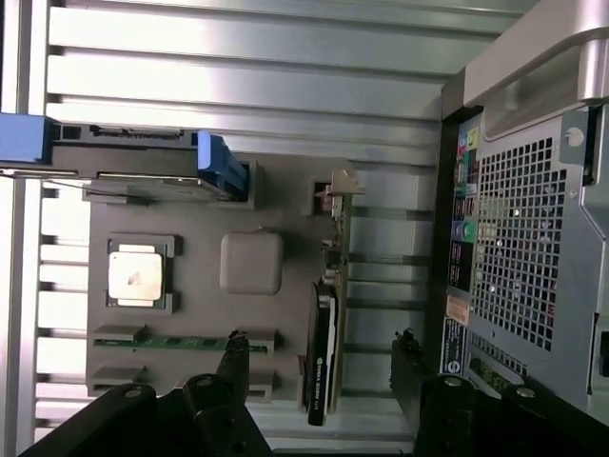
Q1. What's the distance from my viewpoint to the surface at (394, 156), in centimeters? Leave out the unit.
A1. 32.1

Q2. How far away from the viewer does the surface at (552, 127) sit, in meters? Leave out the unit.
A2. 0.192

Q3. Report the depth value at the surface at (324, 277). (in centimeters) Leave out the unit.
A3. 25.3

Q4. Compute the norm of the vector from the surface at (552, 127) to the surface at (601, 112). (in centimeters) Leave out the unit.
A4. 2.3

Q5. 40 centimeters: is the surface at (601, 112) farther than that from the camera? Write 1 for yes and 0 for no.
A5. 0

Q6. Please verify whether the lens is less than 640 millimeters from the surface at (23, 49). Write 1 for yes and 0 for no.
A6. 1

